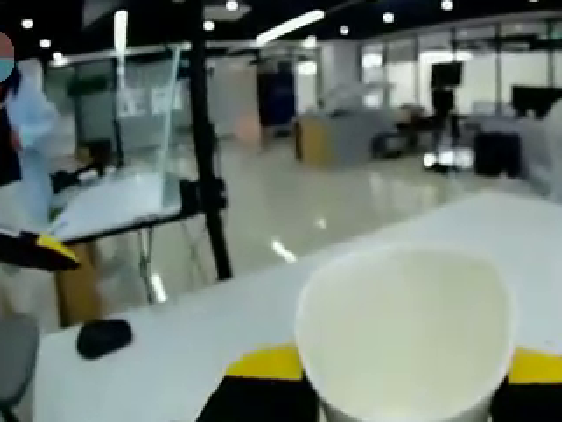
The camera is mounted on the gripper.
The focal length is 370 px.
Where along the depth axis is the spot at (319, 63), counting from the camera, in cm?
approximately 564.9 centimeters

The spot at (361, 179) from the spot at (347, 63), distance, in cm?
approximately 206.8 centimeters

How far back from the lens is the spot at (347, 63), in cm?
approximately 551.4 centimeters

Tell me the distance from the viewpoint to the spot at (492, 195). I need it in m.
approximately 0.957 meters

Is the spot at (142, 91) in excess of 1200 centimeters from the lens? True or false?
false

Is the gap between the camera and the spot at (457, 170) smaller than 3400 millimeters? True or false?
false

